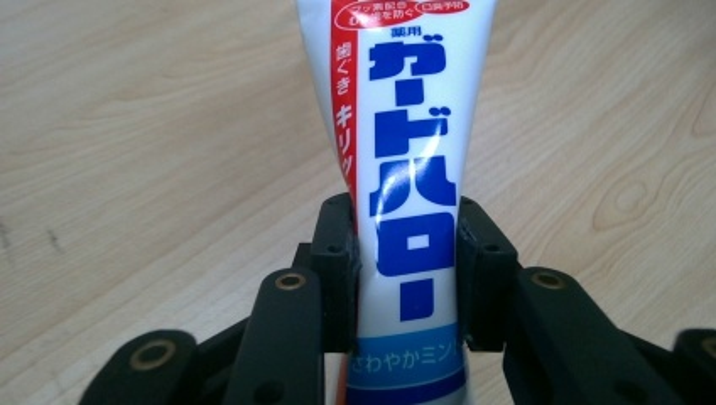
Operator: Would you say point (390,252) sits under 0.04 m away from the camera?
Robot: nope
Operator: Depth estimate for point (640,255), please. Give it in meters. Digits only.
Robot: 0.197
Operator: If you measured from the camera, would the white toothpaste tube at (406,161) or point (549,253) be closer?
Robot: white toothpaste tube at (406,161)
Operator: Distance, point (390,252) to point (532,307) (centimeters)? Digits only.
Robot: 3.3
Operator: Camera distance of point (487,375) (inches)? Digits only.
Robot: 6.9
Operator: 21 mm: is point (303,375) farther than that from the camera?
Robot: yep
